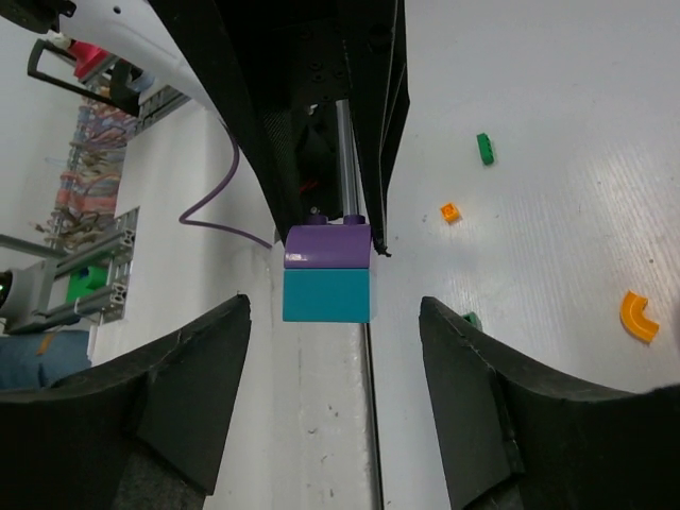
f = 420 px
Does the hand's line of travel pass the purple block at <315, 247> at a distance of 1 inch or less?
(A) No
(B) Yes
(B)
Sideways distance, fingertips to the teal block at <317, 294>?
Left: 0.2 inches.
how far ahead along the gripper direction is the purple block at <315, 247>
0.7 inches.
